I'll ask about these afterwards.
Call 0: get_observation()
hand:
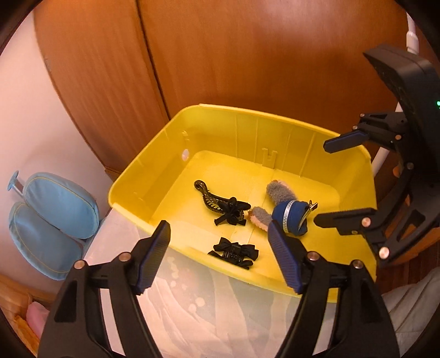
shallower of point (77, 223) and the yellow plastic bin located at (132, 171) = yellow plastic bin located at (132, 171)
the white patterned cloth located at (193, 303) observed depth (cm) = 20.3
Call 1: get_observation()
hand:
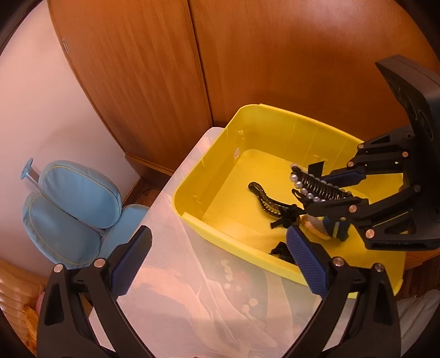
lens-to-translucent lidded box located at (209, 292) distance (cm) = 23.1
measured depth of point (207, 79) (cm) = 35.9
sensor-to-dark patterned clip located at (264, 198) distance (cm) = 27.8
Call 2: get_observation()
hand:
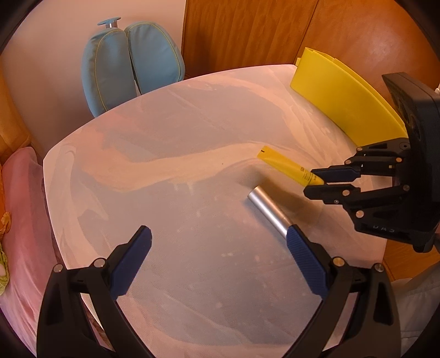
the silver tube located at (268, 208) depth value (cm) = 16.2
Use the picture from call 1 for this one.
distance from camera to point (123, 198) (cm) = 112.7
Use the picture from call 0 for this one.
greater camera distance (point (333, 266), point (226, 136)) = point (226, 136)
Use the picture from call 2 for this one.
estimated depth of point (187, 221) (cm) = 15.6
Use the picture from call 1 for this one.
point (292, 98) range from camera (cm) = 30.2
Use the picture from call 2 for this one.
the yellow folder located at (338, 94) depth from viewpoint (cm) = 25.9
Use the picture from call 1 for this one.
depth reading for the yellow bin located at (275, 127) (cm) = 29.2
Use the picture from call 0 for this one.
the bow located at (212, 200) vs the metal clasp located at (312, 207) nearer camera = metal clasp
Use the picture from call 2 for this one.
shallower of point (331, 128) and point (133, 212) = point (133, 212)
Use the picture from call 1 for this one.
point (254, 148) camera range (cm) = 36.9
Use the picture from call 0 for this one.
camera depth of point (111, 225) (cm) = 29.5
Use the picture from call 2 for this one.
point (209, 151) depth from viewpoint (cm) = 20.2
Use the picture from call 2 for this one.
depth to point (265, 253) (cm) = 15.0
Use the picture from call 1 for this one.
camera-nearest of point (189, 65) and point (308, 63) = point (308, 63)
